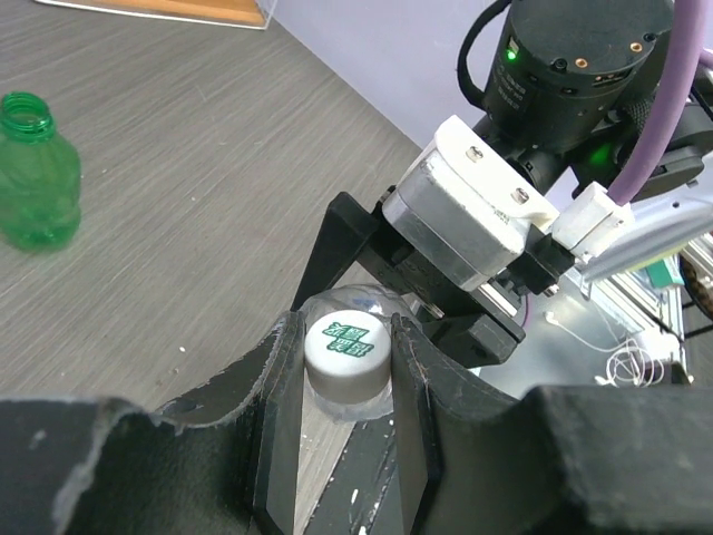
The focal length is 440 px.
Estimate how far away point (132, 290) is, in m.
0.41
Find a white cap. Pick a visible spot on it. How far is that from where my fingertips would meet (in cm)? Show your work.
Where the fingertips would meet: at (347, 323), depth ≈ 14.9 cm
White cap: at (348, 342), depth ≈ 12.2 cm
Forward = object depth - fingertip depth = 12.2 - 14.9 = -2.7 cm
Right of the fingertips ≈ 0.1 cm
Down from the fingertips ≈ 0.2 cm
Straight-line distance = √(forward² + right² + down²) = √((-2.7)² + 0.1² + 0.2²) = 2.7 cm
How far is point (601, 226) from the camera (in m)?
0.13
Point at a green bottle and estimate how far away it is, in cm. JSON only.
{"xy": [40, 214], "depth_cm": 33.6}
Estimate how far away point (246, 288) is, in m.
0.47
